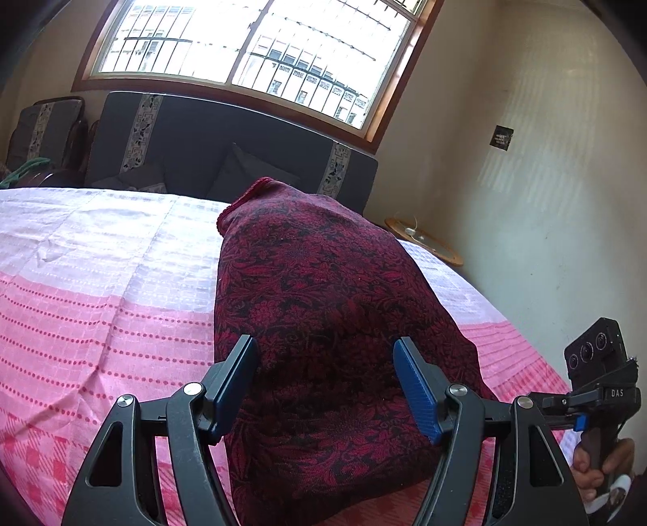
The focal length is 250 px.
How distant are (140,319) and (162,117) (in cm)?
114.1

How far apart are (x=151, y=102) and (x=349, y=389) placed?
52.04 inches

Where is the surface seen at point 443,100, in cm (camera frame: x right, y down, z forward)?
(88.9, -129.3, 137.4)

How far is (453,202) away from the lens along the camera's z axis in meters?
1.634

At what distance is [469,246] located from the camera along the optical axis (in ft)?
4.965

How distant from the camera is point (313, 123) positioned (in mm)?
1238

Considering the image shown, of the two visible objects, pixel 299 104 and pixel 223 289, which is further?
pixel 299 104

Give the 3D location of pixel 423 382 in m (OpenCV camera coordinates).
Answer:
(0.036, 0.040, 0.079)

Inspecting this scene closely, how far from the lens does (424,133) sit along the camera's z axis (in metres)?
1.498

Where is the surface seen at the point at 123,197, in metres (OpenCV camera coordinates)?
(-0.337, -0.129, 0.304)

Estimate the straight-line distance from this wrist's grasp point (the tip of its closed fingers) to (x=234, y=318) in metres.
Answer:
0.054

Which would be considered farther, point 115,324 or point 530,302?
point 530,302

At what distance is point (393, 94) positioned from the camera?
1.261m

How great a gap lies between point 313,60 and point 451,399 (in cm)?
179.3

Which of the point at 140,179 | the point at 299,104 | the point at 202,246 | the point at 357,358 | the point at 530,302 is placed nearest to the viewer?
the point at 357,358

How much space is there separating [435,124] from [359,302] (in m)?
1.914

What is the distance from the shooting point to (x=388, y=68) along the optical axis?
1.244 m

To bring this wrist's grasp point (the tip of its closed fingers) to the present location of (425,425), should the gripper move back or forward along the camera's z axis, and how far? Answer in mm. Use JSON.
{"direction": "back", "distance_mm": 62}

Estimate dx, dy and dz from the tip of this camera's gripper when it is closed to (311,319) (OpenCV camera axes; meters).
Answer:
(-0.007, -0.009, 0.010)

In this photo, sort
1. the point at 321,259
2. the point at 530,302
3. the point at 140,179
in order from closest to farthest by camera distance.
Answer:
the point at 321,259, the point at 140,179, the point at 530,302

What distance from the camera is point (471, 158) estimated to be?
1480 mm

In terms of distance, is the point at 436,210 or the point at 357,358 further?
the point at 436,210

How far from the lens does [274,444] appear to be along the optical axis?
0.328 ft

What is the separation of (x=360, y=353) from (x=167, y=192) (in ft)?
3.833

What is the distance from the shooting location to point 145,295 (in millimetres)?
183

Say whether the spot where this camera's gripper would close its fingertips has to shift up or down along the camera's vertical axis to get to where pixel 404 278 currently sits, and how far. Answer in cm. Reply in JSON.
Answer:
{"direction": "up", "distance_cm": 3.0}
